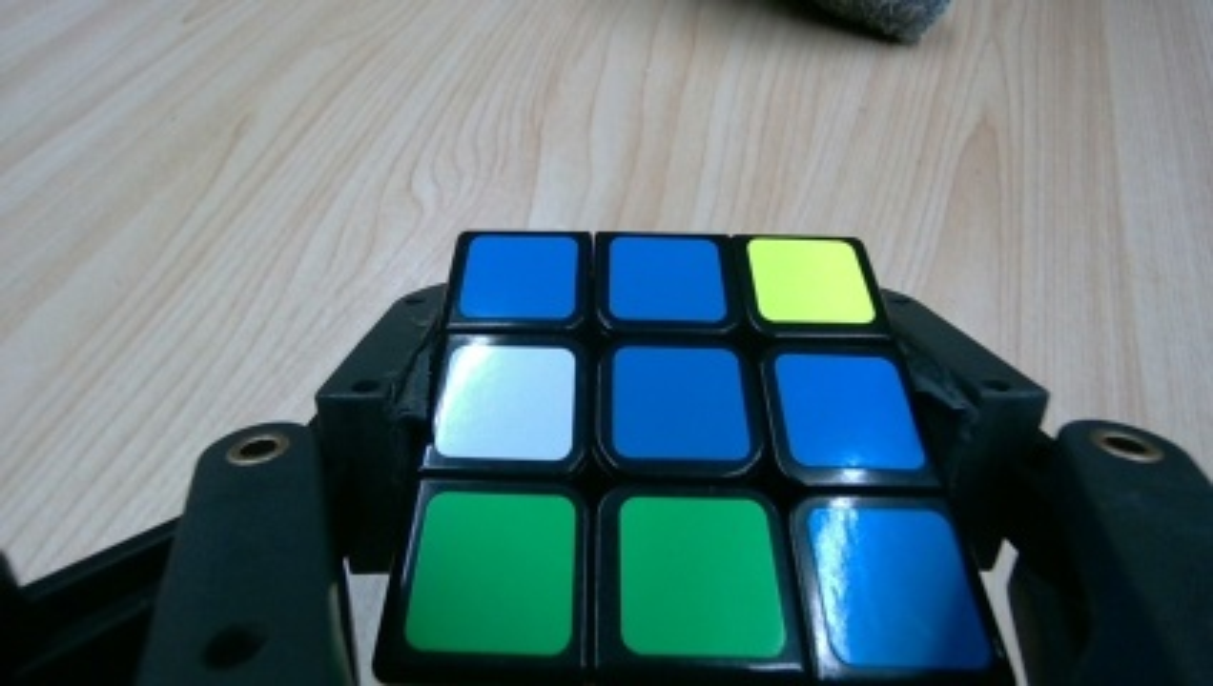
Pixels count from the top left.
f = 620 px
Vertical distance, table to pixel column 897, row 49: 0.0 cm.
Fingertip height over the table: 3.7 cm.
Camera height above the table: 13.2 cm.
